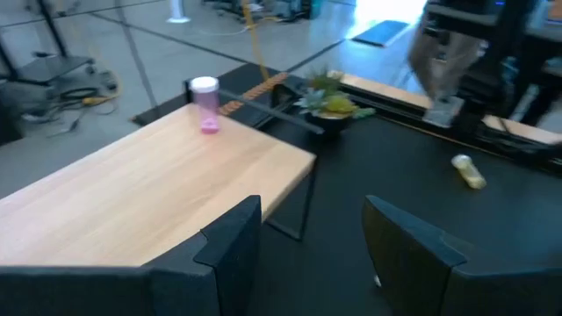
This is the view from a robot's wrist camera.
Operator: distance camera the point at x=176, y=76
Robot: 270.6 centimeters
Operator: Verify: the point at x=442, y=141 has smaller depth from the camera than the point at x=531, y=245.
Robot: nope
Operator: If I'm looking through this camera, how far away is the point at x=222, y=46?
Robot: 333.4 centimeters
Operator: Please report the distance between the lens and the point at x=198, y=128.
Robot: 34.6 centimeters
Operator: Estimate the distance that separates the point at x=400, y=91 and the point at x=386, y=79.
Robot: 234.0 centimeters
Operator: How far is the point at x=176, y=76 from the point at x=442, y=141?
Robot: 261.6 centimeters
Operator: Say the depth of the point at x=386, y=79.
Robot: 290.3 centimeters
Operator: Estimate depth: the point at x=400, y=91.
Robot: 77.8 centimeters
